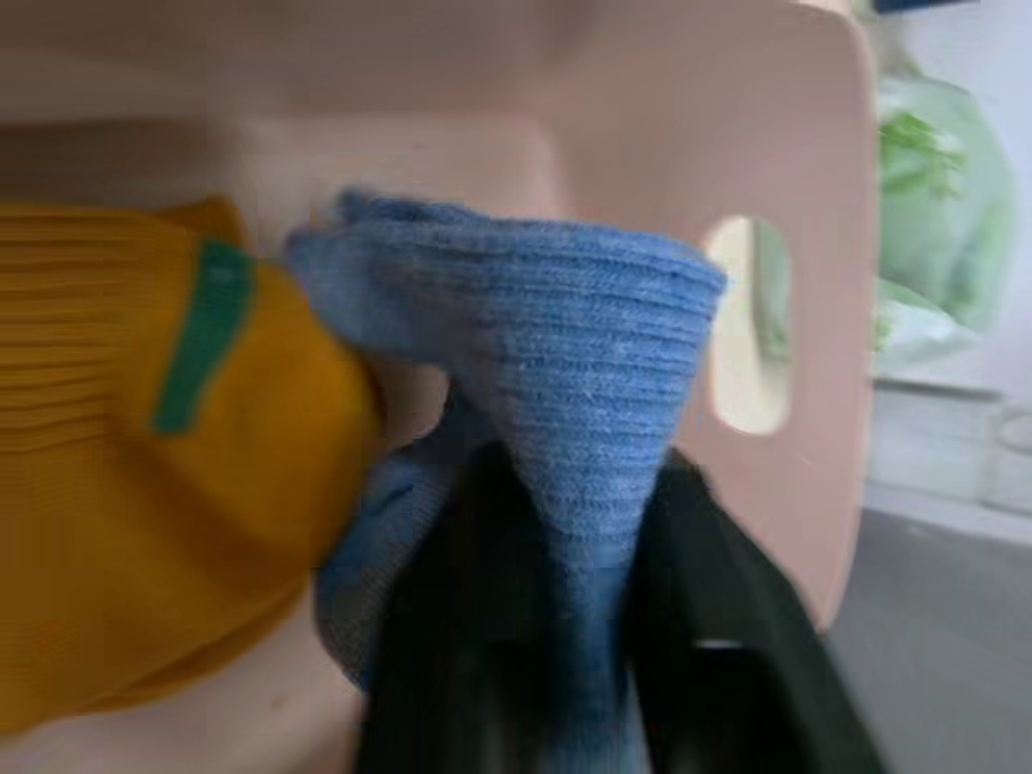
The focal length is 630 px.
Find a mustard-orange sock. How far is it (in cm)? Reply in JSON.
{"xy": [147, 484], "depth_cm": 10.5}
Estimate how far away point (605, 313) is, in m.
0.060
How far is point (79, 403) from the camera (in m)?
0.096
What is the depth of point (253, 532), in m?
0.118
